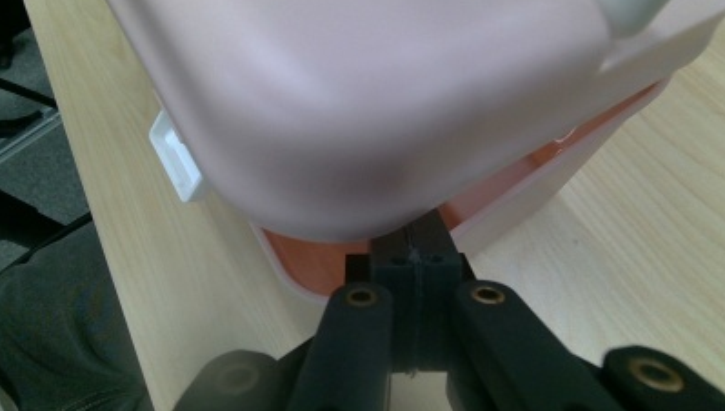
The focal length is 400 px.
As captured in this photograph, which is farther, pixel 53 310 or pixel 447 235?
pixel 53 310

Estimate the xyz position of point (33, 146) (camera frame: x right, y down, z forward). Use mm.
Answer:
(-991, -178, 1188)

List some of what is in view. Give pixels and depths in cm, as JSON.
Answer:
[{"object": "lid", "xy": [371, 100], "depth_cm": 6.7}]

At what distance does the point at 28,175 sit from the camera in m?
1.15

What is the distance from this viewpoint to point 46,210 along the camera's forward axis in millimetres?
1104

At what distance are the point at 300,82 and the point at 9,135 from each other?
1.56m

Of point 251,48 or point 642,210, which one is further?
point 642,210

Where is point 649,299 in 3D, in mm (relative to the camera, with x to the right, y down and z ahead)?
(164, 54, 222)

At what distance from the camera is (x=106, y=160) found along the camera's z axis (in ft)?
1.06

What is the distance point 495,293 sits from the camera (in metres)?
0.07

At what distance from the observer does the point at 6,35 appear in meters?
1.23

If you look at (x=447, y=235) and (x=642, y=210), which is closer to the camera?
(x=447, y=235)

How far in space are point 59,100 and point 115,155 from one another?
0.304 feet

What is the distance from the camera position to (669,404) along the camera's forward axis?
0.05m

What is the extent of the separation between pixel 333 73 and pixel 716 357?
0.859 ft

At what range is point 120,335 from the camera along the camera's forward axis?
35.9 cm

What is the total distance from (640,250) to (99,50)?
0.46m

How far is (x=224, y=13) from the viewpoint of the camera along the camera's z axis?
0.07 m
